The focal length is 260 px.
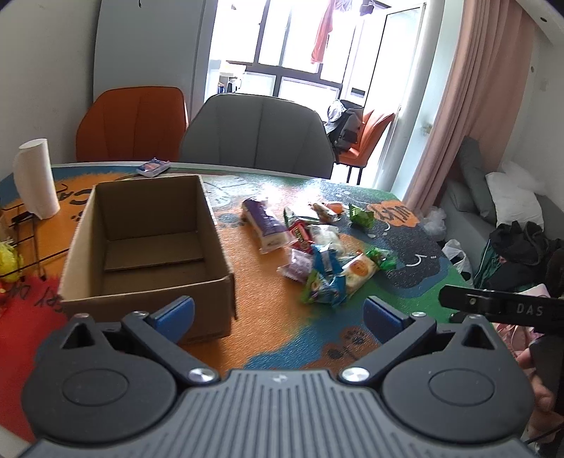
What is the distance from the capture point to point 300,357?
0.271 meters

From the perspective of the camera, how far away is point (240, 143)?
0.794m

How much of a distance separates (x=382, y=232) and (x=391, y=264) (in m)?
0.141

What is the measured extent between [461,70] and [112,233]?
2143 millimetres

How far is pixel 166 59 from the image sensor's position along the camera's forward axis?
0.793m

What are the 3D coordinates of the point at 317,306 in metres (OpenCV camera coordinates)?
(0.050, 0.093, 0.337)

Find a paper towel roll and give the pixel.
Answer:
(35, 179)

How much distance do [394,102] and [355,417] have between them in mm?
2295

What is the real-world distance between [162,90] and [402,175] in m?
1.847

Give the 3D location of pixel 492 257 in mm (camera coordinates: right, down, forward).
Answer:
(1397, 138, 1291)

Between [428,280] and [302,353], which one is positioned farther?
[428,280]

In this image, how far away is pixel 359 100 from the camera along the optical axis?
113.20 inches

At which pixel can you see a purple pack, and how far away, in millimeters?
[264, 225], 413 millimeters

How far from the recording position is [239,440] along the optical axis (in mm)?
39

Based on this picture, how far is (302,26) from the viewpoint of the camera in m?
2.446

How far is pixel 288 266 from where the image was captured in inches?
13.98

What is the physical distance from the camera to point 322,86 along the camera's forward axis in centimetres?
294.3

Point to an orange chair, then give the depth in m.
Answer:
(134, 123), 0.823 m

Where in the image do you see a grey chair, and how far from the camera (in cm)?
(257, 137), 81.0 cm

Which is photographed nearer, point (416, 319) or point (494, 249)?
point (416, 319)

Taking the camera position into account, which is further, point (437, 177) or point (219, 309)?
point (437, 177)

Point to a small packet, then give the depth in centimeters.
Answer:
(153, 166), 54.6 centimeters
